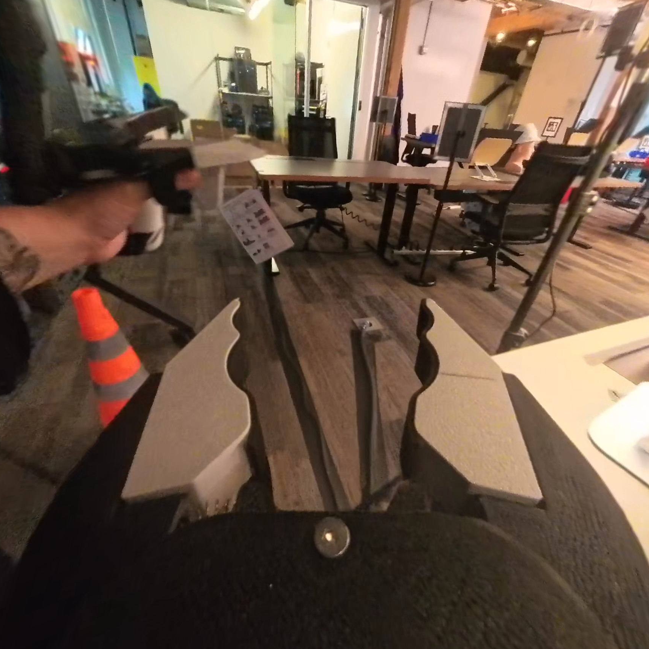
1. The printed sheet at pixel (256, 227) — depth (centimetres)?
approximately 205.8 centimetres
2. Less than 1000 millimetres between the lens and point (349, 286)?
no
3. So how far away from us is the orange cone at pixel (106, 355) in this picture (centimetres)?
approximately 76.0 centimetres
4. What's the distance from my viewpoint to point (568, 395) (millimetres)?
approximately 446 millimetres
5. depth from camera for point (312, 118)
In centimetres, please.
approximately 269.2 centimetres
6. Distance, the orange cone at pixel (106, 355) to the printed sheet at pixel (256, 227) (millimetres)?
approximately 1489 millimetres
